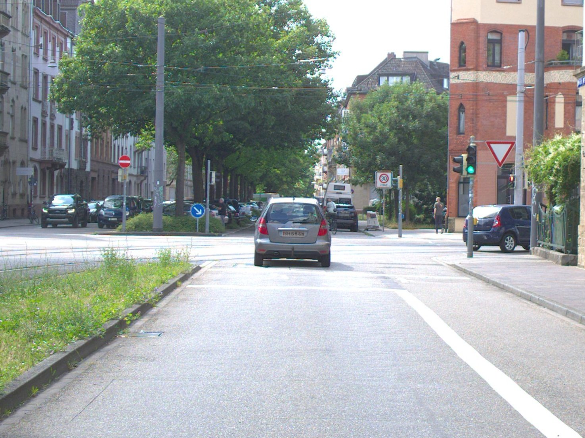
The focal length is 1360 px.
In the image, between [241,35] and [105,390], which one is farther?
[241,35]

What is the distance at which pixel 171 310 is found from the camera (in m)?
18.5

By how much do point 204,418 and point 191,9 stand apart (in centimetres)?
5496

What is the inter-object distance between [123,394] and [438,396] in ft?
8.14

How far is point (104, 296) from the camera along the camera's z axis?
18444mm

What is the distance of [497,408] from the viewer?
10.2 m

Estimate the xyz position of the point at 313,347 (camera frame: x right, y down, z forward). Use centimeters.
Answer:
(22, 133, 1411)

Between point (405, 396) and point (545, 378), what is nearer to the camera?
point (405, 396)

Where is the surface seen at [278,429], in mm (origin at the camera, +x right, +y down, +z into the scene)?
(-93, 1414, 9184)

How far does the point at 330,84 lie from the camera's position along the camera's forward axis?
78.8 meters

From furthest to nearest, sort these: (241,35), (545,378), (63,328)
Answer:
(241,35) → (63,328) → (545,378)

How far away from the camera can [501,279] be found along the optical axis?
2735 cm

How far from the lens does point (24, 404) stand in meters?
10.0

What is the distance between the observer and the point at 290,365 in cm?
1279

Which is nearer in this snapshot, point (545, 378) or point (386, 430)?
point (386, 430)

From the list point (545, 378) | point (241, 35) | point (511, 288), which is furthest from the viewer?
point (241, 35)

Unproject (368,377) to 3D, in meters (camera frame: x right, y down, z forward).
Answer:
(0.67, 1.39, 11.97)

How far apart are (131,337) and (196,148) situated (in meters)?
52.6

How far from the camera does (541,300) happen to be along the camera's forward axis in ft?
72.5

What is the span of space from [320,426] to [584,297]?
43.7 ft

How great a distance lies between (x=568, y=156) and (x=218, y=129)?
42.4m

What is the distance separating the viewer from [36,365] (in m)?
11.3

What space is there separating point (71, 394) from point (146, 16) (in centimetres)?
5295
